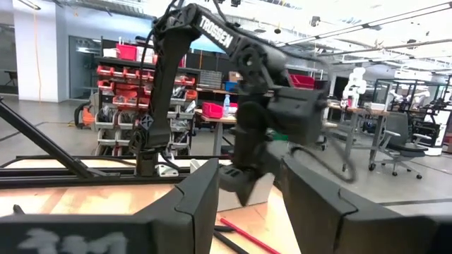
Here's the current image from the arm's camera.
For the jaws to point directly at the red pencil, the camera frame direction is down.
The red pencil has a depth from the camera of 17 inches.
